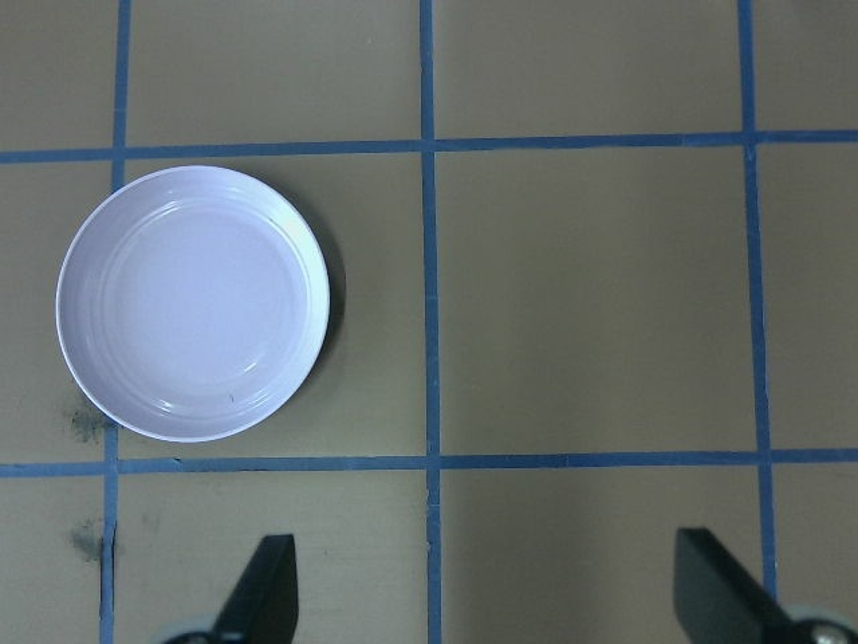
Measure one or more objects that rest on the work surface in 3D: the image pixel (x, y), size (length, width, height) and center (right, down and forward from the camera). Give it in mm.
1. white plate: [192, 302]; [193, 189, 22]; [-170, -13, 457] mm

